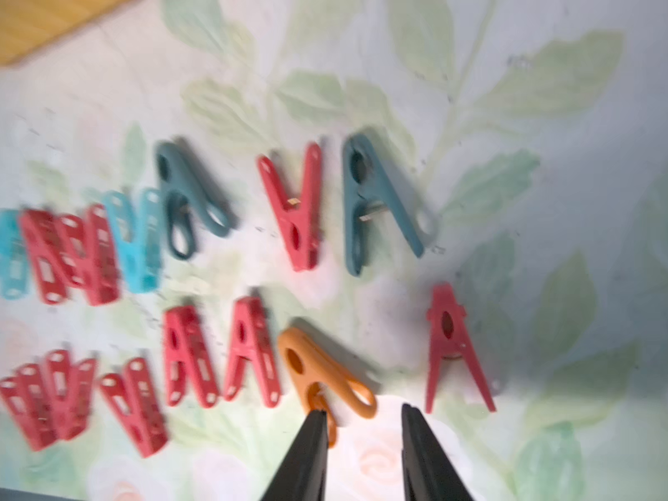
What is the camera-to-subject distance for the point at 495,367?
0.404 ft

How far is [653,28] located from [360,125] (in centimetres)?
11.5

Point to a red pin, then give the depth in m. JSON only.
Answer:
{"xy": [451, 342], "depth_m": 0.119}

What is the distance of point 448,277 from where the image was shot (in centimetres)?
12.7

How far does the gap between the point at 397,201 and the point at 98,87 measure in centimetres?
19.1

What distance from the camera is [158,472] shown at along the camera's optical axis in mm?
193

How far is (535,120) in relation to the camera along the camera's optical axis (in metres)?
0.112

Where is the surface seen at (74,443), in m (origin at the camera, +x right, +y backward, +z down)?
(-0.186, -0.216, 0.130)

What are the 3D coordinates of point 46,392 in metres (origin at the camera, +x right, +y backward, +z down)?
(-0.205, -0.218, 0.096)

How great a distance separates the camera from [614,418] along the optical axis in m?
0.109

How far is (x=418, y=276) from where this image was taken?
13.1cm

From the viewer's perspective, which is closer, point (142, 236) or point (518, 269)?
point (518, 269)

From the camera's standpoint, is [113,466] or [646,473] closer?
[646,473]

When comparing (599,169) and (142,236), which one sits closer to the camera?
(599,169)

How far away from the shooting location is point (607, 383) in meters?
0.109

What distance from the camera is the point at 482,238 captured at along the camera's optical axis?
0.397 feet

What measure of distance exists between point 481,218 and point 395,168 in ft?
0.144

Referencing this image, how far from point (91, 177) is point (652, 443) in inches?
12.57
